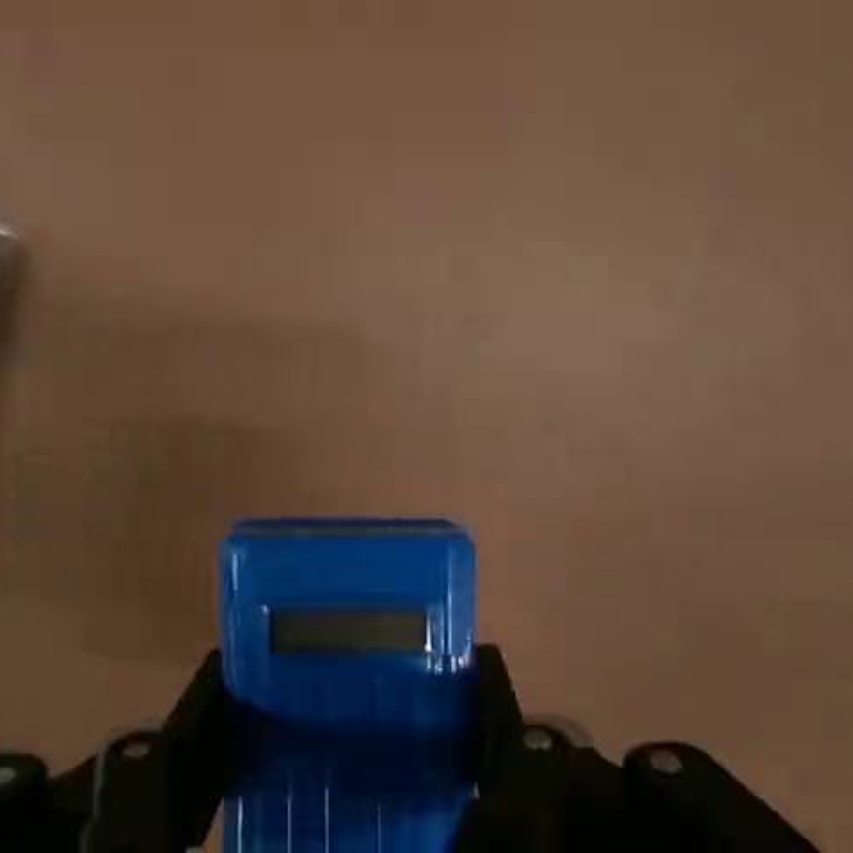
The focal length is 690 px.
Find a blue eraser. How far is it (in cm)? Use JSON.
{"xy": [345, 615], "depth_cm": 12.8}
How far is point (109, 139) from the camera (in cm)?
28.7
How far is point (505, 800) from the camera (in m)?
0.088
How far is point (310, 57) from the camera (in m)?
0.288
